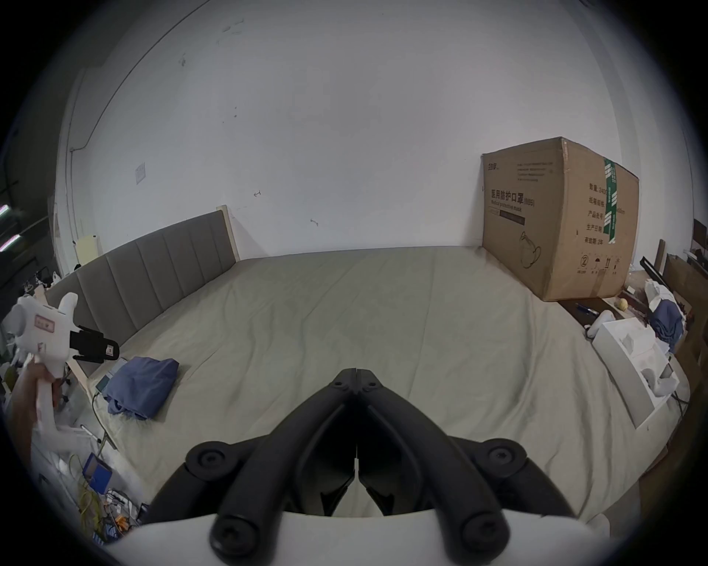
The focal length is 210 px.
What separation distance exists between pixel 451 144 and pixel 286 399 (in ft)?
3.965

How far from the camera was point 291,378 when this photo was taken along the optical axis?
37.2cm

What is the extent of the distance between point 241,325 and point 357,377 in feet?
1.875

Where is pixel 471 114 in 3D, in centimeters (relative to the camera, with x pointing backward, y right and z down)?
(-73.2, 60.3, -86.5)

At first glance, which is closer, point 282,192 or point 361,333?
point 361,333

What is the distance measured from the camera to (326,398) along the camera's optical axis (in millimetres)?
79

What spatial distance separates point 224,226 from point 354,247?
843 mm

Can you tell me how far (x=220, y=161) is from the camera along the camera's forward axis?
102.8 centimetres

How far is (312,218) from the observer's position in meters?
1.123

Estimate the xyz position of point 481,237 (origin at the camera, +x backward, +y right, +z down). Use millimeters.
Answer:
(-1008, 708, -256)

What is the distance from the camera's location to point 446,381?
1.070ft

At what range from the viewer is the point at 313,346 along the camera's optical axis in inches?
18.02

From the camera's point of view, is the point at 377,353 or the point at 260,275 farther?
the point at 260,275

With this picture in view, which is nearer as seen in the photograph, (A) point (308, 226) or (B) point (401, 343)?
(B) point (401, 343)

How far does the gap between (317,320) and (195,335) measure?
1.320 ft

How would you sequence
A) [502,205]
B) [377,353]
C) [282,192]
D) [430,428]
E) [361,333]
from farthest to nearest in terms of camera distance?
[282,192], [502,205], [361,333], [377,353], [430,428]

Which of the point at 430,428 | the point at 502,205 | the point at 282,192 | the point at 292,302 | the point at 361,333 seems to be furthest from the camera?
the point at 282,192

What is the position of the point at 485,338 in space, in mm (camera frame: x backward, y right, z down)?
(-404, 296, 125)

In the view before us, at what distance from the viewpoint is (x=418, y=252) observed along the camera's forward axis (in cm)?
98.1

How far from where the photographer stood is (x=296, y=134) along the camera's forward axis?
92.5cm

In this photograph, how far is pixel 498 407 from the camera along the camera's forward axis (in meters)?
0.251

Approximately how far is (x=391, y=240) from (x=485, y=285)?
0.596 metres

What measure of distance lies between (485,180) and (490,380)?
0.994 meters
